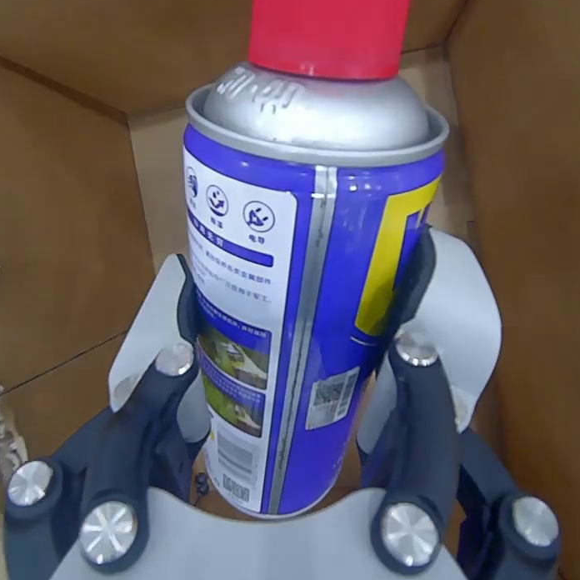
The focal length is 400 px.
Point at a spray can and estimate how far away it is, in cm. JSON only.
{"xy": [315, 156], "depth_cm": 7.5}
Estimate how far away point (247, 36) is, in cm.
19.8
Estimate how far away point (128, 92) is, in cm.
23.6
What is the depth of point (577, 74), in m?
0.12
